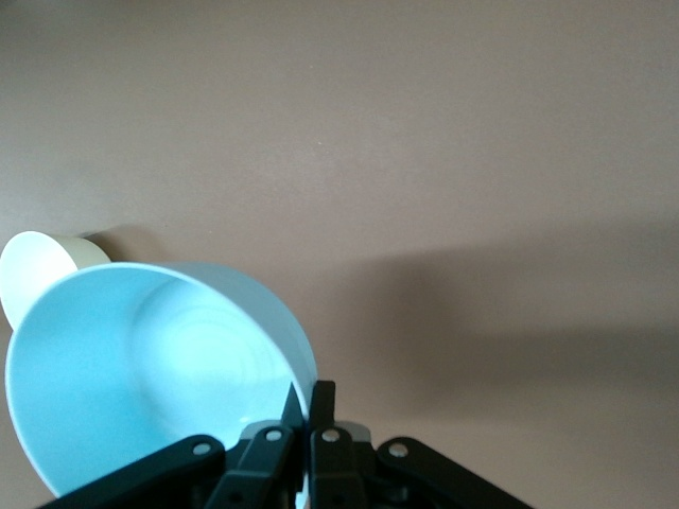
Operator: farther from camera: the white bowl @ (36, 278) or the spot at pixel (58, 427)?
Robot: The white bowl @ (36, 278)
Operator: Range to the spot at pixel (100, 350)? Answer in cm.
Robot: 16.8 cm
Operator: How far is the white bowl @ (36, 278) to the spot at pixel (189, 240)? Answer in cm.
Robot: 16.7 cm
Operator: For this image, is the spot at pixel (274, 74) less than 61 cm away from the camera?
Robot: Yes
